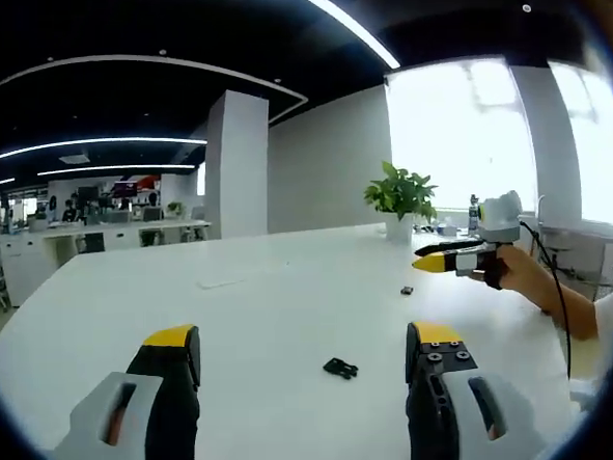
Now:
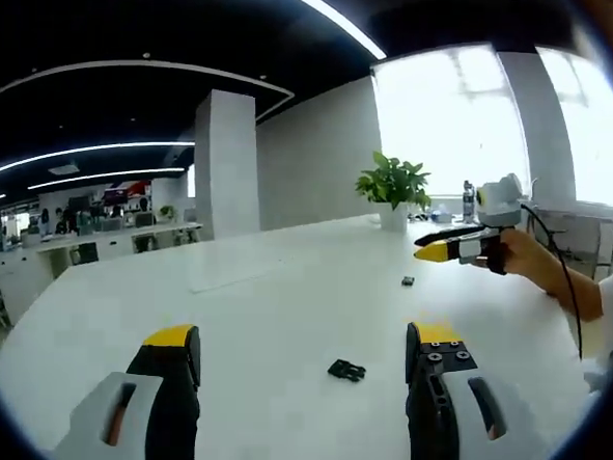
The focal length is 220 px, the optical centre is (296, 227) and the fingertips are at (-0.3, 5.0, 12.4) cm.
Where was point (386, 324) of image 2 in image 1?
[383, 329]
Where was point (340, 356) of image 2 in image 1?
[336, 355]
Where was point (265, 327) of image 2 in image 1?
[266, 325]
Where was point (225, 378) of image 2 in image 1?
[225, 371]
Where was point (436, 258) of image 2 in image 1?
[433, 268]
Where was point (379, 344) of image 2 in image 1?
[375, 346]
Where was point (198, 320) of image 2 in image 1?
[199, 317]
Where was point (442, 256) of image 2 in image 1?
[439, 268]
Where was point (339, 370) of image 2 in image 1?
[333, 367]
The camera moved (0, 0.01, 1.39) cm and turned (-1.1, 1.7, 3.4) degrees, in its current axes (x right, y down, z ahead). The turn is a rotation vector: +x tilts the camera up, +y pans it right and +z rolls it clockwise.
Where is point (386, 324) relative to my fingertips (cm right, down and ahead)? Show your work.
In image 1: (383, 329)
Lens distortion: too large to triangulate
Depth by eye ≈ 23.6 cm
Right of the camera ≈ 11.0 cm
Down from the camera ≈ 11.9 cm
From the fingertips = (right, down, depth) − fingertips = (11.0, 11.9, 23.6) − (-0.3, 5.0, 12.4) = (11.3, 6.9, 11.2) cm
Between the fingers? no
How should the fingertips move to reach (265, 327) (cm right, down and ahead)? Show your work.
In image 1: (266, 325)
Lens distortion: small
With the camera's turn undone = (266, 325) rotated by (1.1, -1.7, -3.4) degrees = (265, 322)
Disparity in y = 322 − 327 = -5 px, too small to triangulate
Depth by eye ≈ 25.6 cm
Right of the camera ≈ -4.0 cm
Down from the camera ≈ 12.7 cm
From the fingertips = (right, down, depth) − fingertips = (-4.0, 12.7, 25.6) − (-0.3, 5.0, 12.4) = (-3.7, 7.7, 13.2) cm
Between the fingers? no
